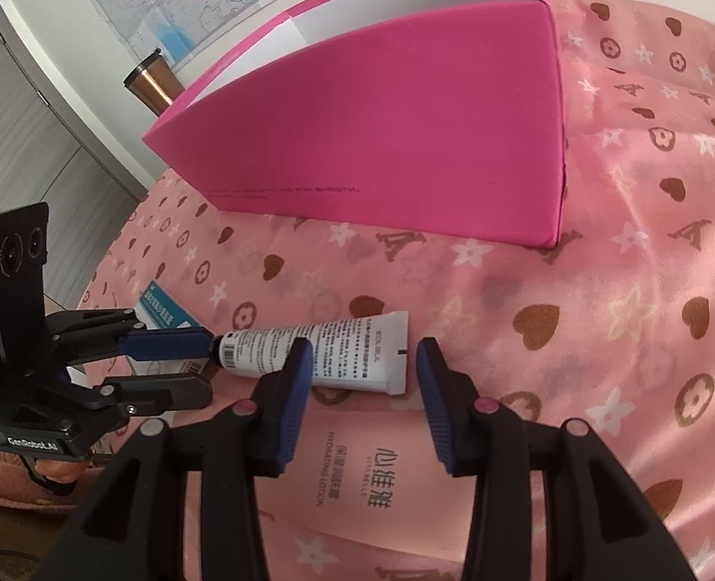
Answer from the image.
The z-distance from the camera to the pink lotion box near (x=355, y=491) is 9 centimetres.
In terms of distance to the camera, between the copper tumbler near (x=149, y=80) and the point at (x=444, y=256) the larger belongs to the copper tumbler near (x=149, y=80).
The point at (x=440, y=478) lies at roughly 9 centimetres from the camera.
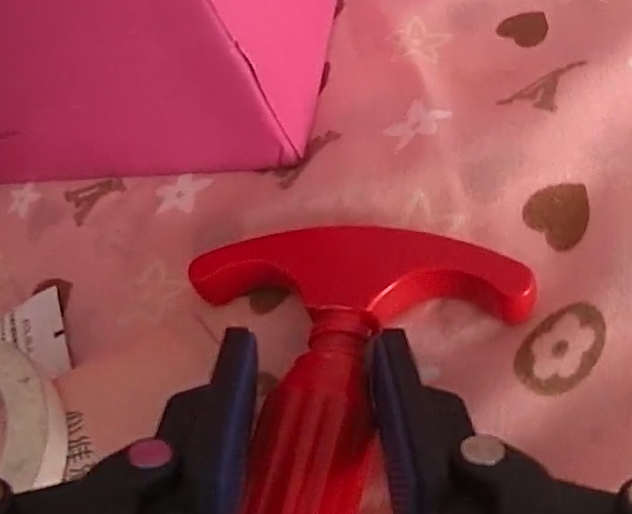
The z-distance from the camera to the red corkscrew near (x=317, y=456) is 10 centimetres.
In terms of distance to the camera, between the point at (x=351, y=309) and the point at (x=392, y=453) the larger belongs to the point at (x=351, y=309).
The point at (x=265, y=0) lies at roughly 14 centimetres from the camera.
